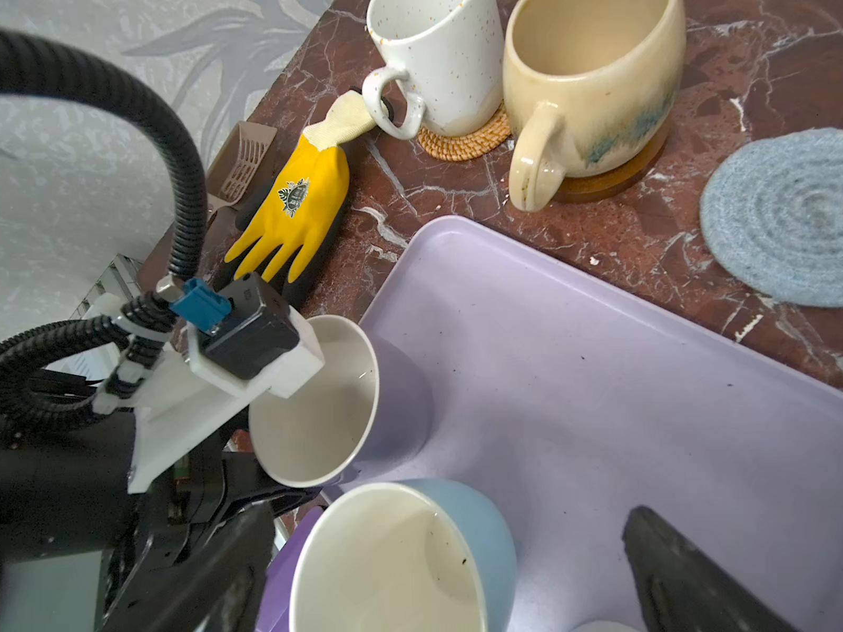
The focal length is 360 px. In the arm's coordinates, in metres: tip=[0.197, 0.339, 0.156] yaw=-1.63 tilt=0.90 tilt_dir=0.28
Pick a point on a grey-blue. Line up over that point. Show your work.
Grey-blue: at (825, 219)
Spot straight below the gripper: (532, 488)
Gap right in the image ≈ 0.176 m
Gap up in the image ≈ 0.133 m
Image right, in the arm's axes = (cos(yaw), sin(yaw)) = (cos(-1.63), sin(-1.63)) = (-0.059, -0.998)
Image up, in the arm's axes = (-sin(yaw), cos(yaw)) = (0.998, -0.059)
Move = gap right × image right + gap up × image up = 0.176 × (-0.059, -0.998) + 0.133 × (0.998, -0.059) = (0.122, -0.183) m
Goal = tip + move = (0.197, 0.339) + (0.122, -0.183) = (0.319, 0.156) m
Length of the move = √(0.122² + (-0.183)²) = 0.220 m
Lined up before the move (within 0.02 m)? 0.220 ≥ 0.02, so no
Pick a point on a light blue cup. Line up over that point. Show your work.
Light blue cup: at (399, 558)
Spot straight below the gripper: (532, 488)
Gap right in the image ≈ -0.074 m
Gap up in the image ≈ -0.033 m
Image right, in the arm's axes = (cos(yaw), sin(yaw)) = (cos(-1.63), sin(-1.63)) = (-0.059, -0.998)
Image up, in the arm's axes = (-sin(yaw), cos(yaw)) = (0.998, -0.059)
Move = gap right × image right + gap up × image up = -0.074 × (-0.059, -0.998) + (-0.033) × (0.998, -0.059) = (-0.029, 0.076) m
Goal = tip + move = (0.197, 0.339) + (-0.029, 0.076) = (0.168, 0.415) m
Length of the move = √((-0.029)² + 0.076²) = 0.081 m
Lined up before the move (within 0.02 m)? 0.081 ≥ 0.02, so no
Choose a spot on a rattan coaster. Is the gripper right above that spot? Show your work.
Rattan coaster: at (464, 141)
Spot straight below the gripper: (532, 488)
Gap right in the image ≈ -0.033 m
Gap up in the image ≈ 0.265 m
Image right, in the arm's axes = (cos(yaw), sin(yaw)) = (cos(-1.63), sin(-1.63)) = (-0.059, -0.998)
Image up, in the arm's axes = (-sin(yaw), cos(yaw)) = (0.998, -0.059)
Move = gap right × image right + gap up × image up = -0.033 × (-0.059, -0.998) + 0.265 × (0.998, -0.059) = (0.266, 0.017) m
Goal = tip + move = (0.197, 0.339) + (0.266, 0.017) = (0.463, 0.356) m
Length of the move = √(0.266² + 0.017²) = 0.267 m
Lined up (within 0.02 m)? 0.267 ≥ 0.02, so no
